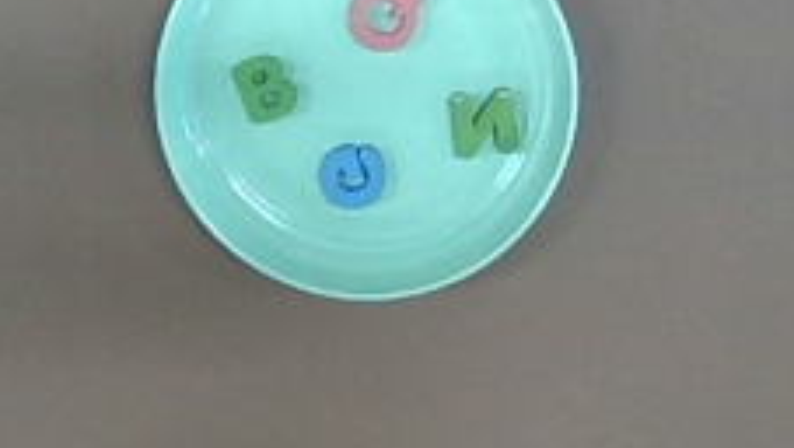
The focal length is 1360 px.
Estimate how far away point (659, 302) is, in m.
0.675
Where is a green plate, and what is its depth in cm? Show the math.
Location: (362, 57)
Opposite edges: (155, 92), (575, 92)
Span in pixels = 575 − 155 = 420 px
Actual span ≈ 19.8 cm
Depth = focal length × actual span / span in pixels = 1360 × 19.8 / 420 = 64.1 cm
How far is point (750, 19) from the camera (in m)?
0.645
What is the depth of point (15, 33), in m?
0.660
